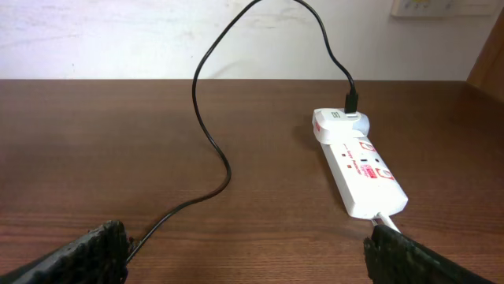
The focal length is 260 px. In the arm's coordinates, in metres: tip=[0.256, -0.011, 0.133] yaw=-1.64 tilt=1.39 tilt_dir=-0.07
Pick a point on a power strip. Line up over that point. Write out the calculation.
Power strip: at (362, 177)
Going straight down, the gripper lands: below the image
Gap right in the image: about 0.127 m
Gap up in the image: about 0.155 m
Image right, in the arm's axes = (cos(yaw), sin(yaw)) = (cos(-1.64), sin(-1.64)) = (-0.069, -0.998)
Image up, in the arm's axes = (-sin(yaw), cos(yaw)) = (0.998, -0.069)
Move = gap right * image right + gap up * image up = 0.127 * (-0.069, -0.998) + 0.155 * (0.998, -0.069) = (0.146, -0.137) m
New position = tip + move = (0.256, -0.011) + (0.146, -0.137) = (0.402, -0.148) m
Length of the move = sqrt(0.146^2 + (-0.137)^2) = 0.200 m
Lined up before the move (within 0.02 m)? 0.200 >= 0.02, so no
